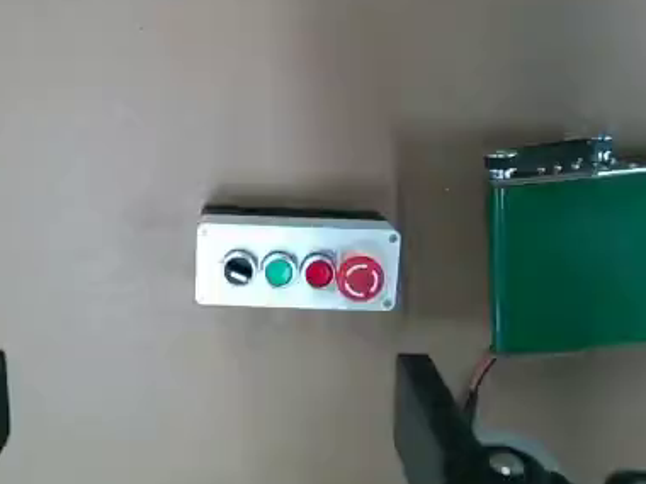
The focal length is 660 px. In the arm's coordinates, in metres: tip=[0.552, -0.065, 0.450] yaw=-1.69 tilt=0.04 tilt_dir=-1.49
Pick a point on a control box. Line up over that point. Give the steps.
Control box: pixel (298, 262)
Spot straight below the gripper: (223, 146)
Error right in the image ≈ 0.062 m
Error up in the image ≈ -0.089 m
Image right, in the arm's axes = (cos(yaw), sin(yaw)) = (cos(-1.69), sin(-1.69)) = (-0.119, -0.993)
Image up, in the arm's axes = (-sin(yaw), cos(yaw)) = (0.993, -0.119)
Move = error right × image right + error up × image up = 0.062 × (-0.119, -0.993) + (-0.089) × (0.993, -0.119) = (-0.096, -0.051) m
New position = tip + move = (0.552, -0.065) + (-0.096, -0.051) = (0.456, -0.116) m
Distance to move = √((-0.096)² + (-0.051)²) = 0.109 m
Already lined up (within 0.02 m)? 0.109 ≥ 0.02, so no
